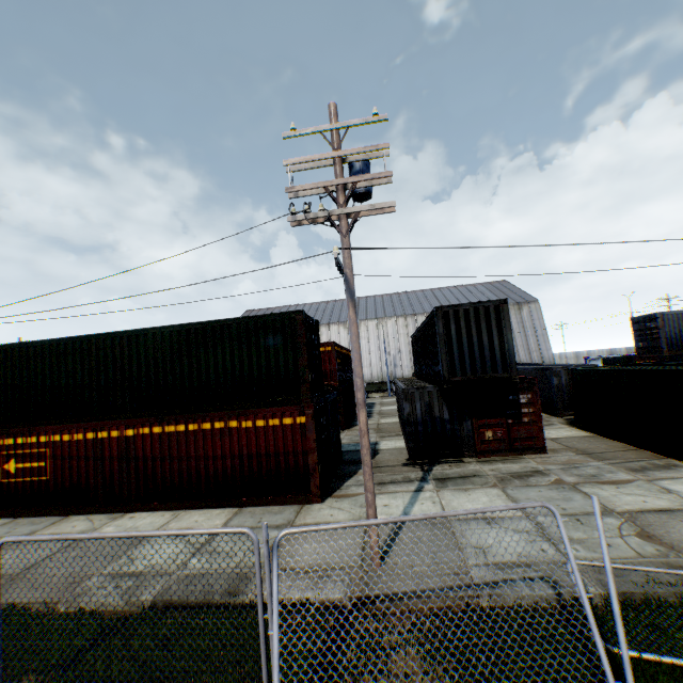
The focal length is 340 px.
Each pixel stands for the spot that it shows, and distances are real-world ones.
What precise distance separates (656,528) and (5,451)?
19.0 metres

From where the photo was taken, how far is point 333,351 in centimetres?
2292

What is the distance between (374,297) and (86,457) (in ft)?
177

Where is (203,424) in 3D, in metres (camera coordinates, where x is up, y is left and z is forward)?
(-2.69, 4.49, 11.10)

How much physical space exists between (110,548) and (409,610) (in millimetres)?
7714

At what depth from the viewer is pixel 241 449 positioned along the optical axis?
1088 centimetres

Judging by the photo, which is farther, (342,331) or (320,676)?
(342,331)

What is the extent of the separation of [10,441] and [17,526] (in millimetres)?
2934

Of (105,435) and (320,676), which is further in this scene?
(105,435)

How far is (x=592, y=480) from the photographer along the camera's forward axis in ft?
33.5

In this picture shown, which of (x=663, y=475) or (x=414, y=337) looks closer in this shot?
(x=663, y=475)

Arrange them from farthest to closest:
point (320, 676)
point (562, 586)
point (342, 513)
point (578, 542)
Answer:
point (342, 513) → point (578, 542) → point (562, 586) → point (320, 676)

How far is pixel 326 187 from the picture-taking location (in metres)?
7.49

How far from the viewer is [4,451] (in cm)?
1192

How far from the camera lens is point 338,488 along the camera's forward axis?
11.6 meters

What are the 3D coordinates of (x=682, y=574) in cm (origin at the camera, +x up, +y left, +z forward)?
(-394, -576, 577)

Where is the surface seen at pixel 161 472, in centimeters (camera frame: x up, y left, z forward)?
(-426, 587, 1114)

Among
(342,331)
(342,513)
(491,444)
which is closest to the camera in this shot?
(342,513)

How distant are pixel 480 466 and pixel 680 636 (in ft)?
26.2

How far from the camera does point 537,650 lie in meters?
4.65

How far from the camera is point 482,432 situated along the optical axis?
13680mm

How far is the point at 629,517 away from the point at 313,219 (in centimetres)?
994

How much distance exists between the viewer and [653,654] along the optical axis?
430 cm
